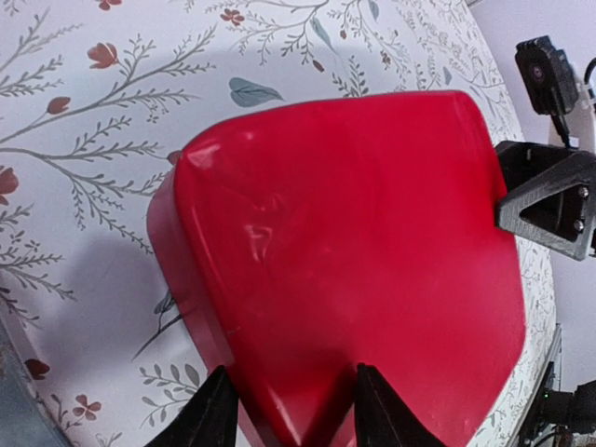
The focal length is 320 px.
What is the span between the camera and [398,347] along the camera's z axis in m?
0.101

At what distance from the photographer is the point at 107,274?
0.111 meters

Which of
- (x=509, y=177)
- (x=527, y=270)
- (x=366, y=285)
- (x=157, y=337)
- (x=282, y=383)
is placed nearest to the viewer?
(x=282, y=383)

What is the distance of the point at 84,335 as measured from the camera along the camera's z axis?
0.331 ft

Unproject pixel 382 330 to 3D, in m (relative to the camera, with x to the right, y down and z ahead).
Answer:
(0.029, 0.037, 0.099)

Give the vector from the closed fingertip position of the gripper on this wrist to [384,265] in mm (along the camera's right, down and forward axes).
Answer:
(30, -36, 9)

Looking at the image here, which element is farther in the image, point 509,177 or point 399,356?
point 509,177

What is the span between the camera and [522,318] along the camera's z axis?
169 millimetres

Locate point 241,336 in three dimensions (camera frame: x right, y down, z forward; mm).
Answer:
(-13, 29, 75)

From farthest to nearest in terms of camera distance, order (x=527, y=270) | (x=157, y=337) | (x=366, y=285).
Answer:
1. (x=527, y=270)
2. (x=157, y=337)
3. (x=366, y=285)

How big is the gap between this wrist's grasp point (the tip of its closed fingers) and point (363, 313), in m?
0.031

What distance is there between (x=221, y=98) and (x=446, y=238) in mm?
126

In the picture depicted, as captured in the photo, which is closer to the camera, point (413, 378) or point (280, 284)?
point (280, 284)

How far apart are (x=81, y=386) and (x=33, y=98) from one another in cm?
12.3

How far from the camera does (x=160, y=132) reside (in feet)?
0.429

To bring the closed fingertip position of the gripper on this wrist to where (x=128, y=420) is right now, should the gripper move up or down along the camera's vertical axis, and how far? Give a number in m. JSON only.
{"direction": "down", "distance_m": 0.033}

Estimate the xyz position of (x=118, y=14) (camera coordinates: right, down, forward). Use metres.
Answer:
(-0.091, -0.105, 0.122)

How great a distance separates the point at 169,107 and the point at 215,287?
0.099 metres

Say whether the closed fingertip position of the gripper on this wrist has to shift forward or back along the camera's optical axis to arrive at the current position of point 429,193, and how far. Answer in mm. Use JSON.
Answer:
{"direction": "forward", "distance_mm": 29}

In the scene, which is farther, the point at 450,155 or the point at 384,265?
the point at 450,155

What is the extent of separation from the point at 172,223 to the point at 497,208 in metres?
0.164

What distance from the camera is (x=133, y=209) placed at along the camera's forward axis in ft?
0.395

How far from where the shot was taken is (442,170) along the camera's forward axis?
130 millimetres

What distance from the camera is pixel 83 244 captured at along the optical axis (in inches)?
4.21

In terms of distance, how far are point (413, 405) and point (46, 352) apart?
0.476ft

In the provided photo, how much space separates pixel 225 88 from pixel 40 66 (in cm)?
9.5

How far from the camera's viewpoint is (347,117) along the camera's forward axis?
0.105m
